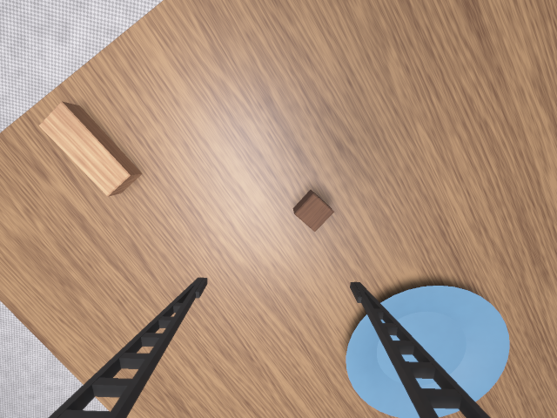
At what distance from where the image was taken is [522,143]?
26.0cm

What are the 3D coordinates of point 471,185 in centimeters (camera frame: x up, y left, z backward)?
(2.8, -22.5, -27.1)

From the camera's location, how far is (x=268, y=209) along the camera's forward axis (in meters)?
0.28

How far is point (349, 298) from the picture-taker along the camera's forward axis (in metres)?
0.31

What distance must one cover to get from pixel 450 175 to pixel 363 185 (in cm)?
10.0

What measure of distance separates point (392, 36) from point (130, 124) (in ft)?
0.97

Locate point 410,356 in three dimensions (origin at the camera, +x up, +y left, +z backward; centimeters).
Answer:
(-20.4, -18.2, -32.0)

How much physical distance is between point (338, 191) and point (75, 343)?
0.42m

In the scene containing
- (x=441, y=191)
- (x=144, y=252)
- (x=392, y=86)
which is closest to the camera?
(x=392, y=86)

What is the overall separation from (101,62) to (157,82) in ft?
0.20

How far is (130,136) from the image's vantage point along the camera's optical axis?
10.44 inches

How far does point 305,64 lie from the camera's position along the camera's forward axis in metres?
0.25

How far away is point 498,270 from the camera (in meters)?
0.29

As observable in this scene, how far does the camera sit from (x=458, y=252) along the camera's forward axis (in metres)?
0.29

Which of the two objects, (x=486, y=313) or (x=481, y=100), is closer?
(x=481, y=100)

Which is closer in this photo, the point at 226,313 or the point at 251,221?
the point at 251,221

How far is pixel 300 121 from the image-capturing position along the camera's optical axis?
258 mm
